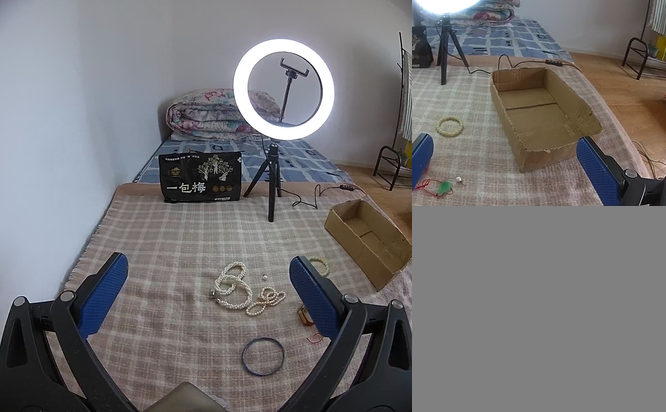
> How much distance lies between pixel x=600, y=205 and the loose pearl at x=459, y=180, point to point? A rough figure will do. Don't use digits.
twenty-four centimetres
> what is distance of the loose pearl at x=459, y=180 to the camera
A rough figure will do. Don't use digits.
twenty-four centimetres
> What is the depth value of the empty cardboard box at x=541, y=111? A rough figure will do. Don't use digits.
forty-two centimetres
> what depth is pixel x=421, y=200 at
A rough figure will do. Don't use digits.
nineteen centimetres
> Who's farther from the camera here, pixel x=551, y=98 or pixel x=495, y=189?
pixel x=551, y=98
> What's the depth of pixel x=543, y=33 in this frame? A rough figure will do. Don't use digits.
one hundred eighteen centimetres
